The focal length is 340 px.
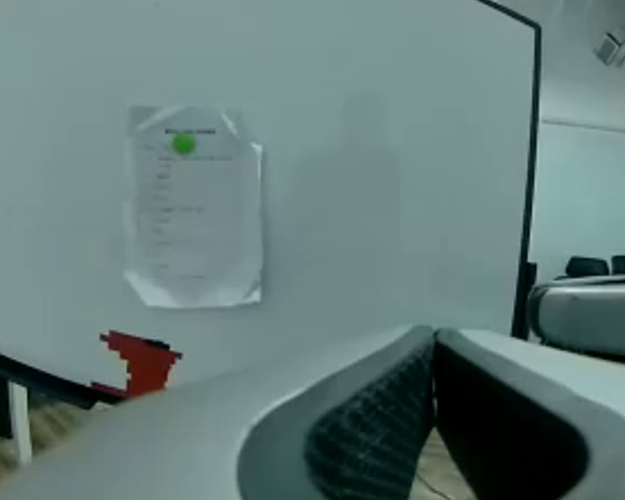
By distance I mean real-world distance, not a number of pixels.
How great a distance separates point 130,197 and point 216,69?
0.768ft

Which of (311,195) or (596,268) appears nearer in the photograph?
(311,195)

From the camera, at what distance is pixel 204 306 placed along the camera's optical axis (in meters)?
0.536

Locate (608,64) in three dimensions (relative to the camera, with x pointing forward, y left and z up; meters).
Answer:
(2.024, -2.664, 1.632)

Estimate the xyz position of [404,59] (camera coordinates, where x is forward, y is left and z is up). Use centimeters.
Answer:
(53.8, -15.1, 34.2)

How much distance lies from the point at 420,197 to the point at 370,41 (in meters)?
0.298

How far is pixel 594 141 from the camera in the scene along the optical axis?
85.42 inches

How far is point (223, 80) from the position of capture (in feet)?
1.683

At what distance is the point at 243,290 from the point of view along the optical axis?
53.9cm

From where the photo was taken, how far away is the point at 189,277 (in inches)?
20.90

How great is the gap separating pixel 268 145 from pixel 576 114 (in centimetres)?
303.0

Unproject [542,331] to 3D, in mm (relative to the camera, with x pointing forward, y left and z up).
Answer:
(129, -96, -41)

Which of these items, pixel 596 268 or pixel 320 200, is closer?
pixel 320 200

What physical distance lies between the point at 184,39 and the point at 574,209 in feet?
9.541

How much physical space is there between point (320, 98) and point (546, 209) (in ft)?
8.421

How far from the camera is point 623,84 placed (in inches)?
79.79

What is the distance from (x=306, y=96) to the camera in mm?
528

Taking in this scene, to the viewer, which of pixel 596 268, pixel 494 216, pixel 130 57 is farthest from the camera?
pixel 596 268

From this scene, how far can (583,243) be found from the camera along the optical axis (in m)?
2.226

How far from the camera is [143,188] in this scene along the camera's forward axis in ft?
1.692

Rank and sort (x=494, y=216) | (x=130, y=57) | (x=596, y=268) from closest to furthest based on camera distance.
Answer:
1. (x=130, y=57)
2. (x=494, y=216)
3. (x=596, y=268)

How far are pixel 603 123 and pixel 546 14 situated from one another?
1.173m

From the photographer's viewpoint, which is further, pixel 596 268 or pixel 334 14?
pixel 596 268
